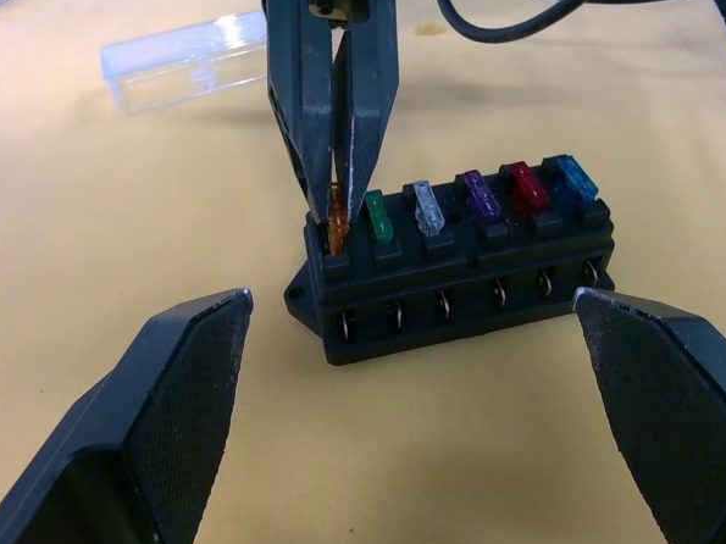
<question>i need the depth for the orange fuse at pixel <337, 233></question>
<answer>140 mm</answer>
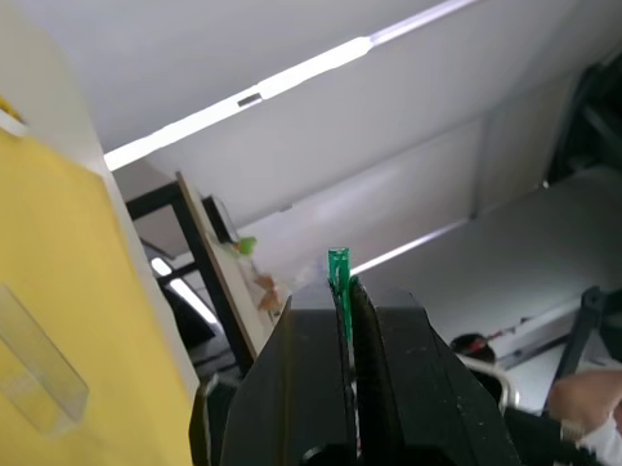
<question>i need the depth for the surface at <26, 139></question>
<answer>481 mm</answer>
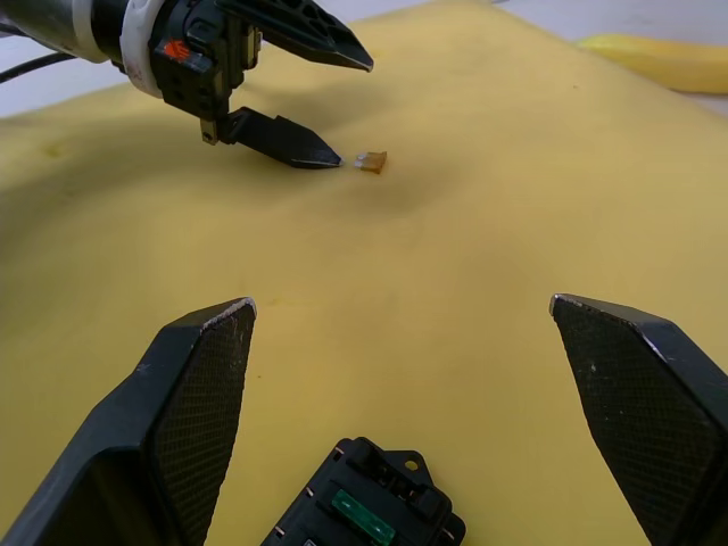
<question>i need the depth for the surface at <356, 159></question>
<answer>289 mm</answer>
